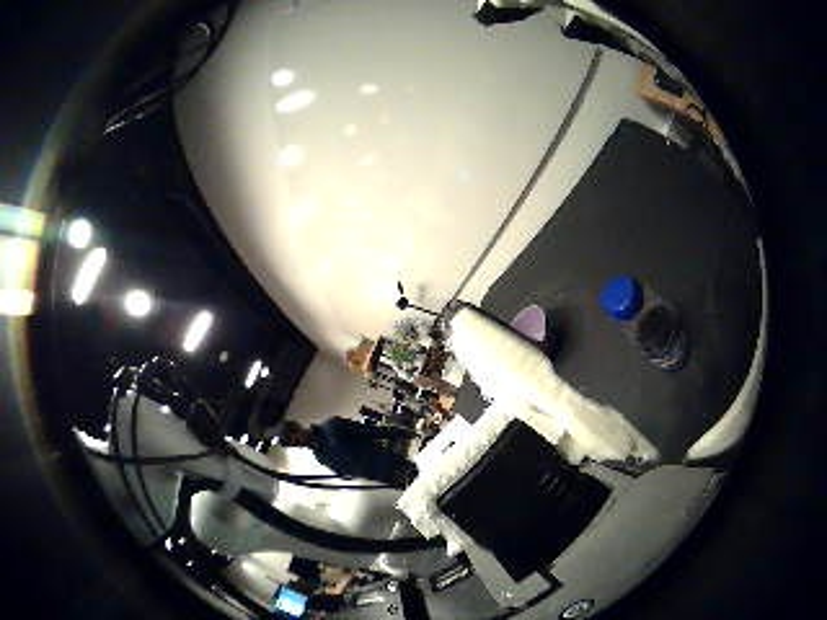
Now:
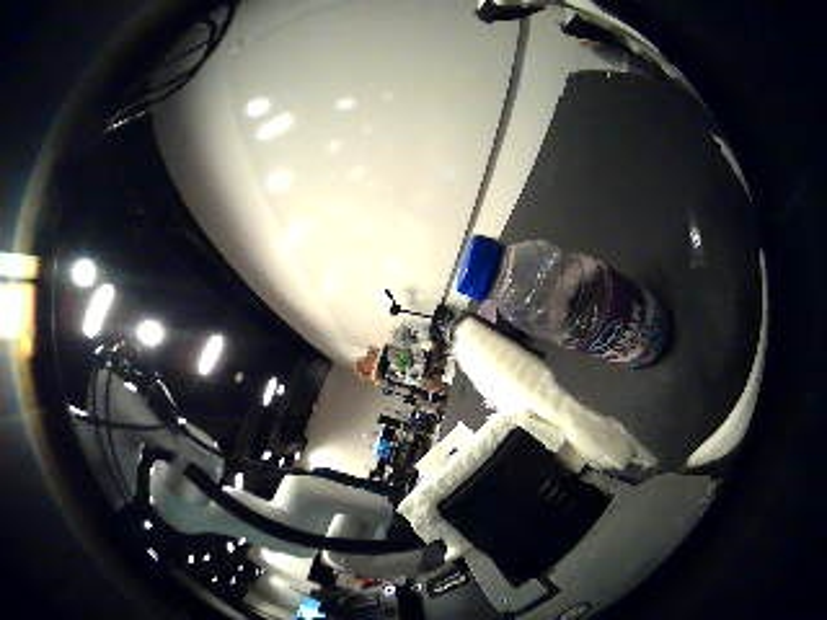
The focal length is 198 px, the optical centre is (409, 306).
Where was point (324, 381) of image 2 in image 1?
[307, 367]
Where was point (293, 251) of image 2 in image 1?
[300, 232]
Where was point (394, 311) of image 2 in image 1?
[401, 305]
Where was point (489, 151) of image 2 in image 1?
[537, 165]
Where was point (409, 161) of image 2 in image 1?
[453, 159]
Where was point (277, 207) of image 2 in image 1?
[293, 184]
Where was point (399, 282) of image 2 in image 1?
[408, 278]
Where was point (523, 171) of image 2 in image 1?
[560, 192]
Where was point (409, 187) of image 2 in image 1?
[446, 184]
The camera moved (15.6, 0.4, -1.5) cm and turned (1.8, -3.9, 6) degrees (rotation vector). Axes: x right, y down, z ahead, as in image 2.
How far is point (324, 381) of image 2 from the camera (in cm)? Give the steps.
In image 1: (307, 367)
Lens distortion: too large to triangulate
Depth ≈ 624.2 cm
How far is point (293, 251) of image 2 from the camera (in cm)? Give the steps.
In image 1: (300, 232)
Lens distortion: too large to triangulate
Depth ≈ 151.3 cm
